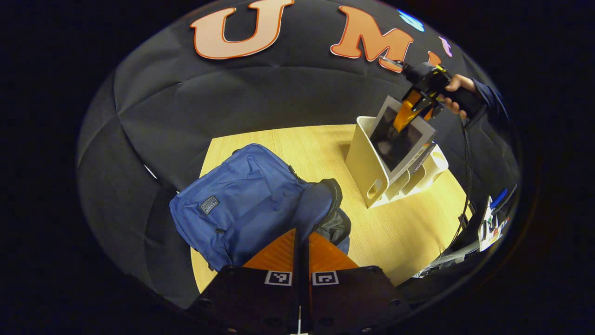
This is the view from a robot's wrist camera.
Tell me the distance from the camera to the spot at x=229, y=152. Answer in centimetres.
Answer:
51.2 centimetres, roughly.
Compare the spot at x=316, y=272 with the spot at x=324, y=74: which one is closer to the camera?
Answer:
Looks like the spot at x=316, y=272.
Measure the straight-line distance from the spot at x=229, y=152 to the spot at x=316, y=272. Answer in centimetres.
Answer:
That's roughly 53.7 centimetres.
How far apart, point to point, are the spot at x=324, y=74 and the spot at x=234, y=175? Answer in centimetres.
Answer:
The distance is about 46.2 centimetres.
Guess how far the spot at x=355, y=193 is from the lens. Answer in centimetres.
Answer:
It's roughly 42.0 centimetres from the lens.
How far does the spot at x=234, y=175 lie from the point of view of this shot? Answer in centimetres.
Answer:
That's 32.2 centimetres.
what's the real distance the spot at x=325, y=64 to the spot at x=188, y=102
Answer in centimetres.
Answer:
They're about 49.2 centimetres apart.
